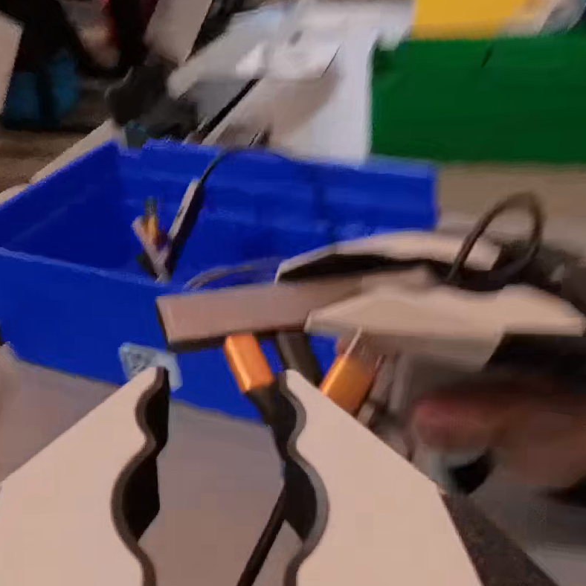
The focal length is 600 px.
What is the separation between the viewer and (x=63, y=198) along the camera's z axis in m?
0.498

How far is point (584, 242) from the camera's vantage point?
2.018 ft

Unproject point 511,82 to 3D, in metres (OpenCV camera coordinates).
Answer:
(0.226, -0.210, 0.749)

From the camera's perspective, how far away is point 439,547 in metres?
0.082

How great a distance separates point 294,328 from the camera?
0.675 ft

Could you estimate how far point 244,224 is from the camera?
54.7 cm

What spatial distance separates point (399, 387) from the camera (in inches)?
9.08

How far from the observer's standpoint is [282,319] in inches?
8.07

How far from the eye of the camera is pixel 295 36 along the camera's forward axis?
1.422 m

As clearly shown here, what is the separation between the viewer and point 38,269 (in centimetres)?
37.4
